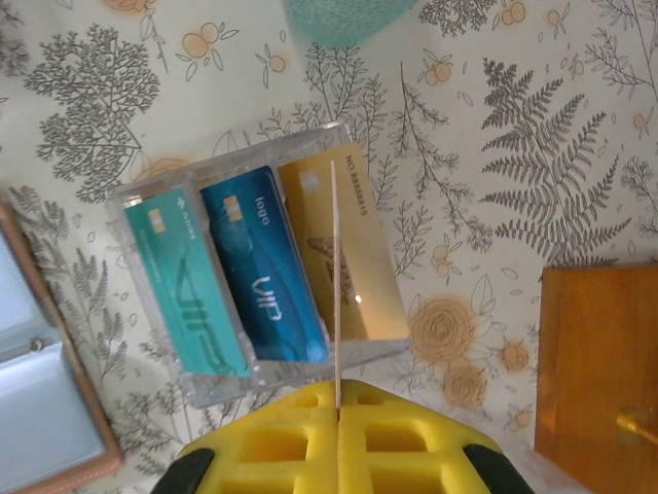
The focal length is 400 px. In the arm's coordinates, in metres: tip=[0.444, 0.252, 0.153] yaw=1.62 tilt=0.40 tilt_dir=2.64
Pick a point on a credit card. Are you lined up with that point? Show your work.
Credit card: at (250, 226)
Going straight down, the gripper lands at: (292, 310)
Error right in the picture ≈ -0.017 m
Error up in the picture ≈ 0.037 m
Picture right, in the arm's axes = (cos(yaw), sin(yaw)) = (cos(1.62), sin(1.62)) = (-0.049, 0.999)
Picture up, in the arm's axes = (-sin(yaw), cos(yaw)) = (-0.999, -0.049)
Move = error right × picture right + error up × picture up = -0.017 × (-0.049, 0.999) + 0.037 × (-0.999, -0.049) = (-0.036, -0.019) m
Target = tip + move = (0.444, 0.252) + (-0.036, -0.019) = (0.408, 0.233) m
Distance to move = √((-0.036)² + (-0.019)²) = 0.041 m
Lined up (within 0.02 m)? 0.041 ≥ 0.02, so no
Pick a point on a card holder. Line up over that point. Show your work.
Card holder: at (58, 442)
Going straight down, the gripper lands at: (292, 310)
Error right in the picture ≈ -0.117 m
Error up in the picture ≈ -0.072 m
Picture right, in the arm's axes = (cos(yaw), sin(yaw)) = (cos(1.62), sin(1.62)) = (-0.049, 0.999)
Picture up, in the arm's axes = (-sin(yaw), cos(yaw)) = (-0.999, -0.049)
Move = error right × picture right + error up × picture up = -0.117 × (-0.049, 0.999) + (-0.072) × (-0.999, -0.049) = (0.078, -0.113) m
Target = tip + move = (0.444, 0.252) + (0.078, -0.113) = (0.522, 0.139) m
Distance to move = √(0.078² + (-0.113)²) = 0.137 m
Lined up before moving (within 0.02 m)? 0.137 ≥ 0.02, so no
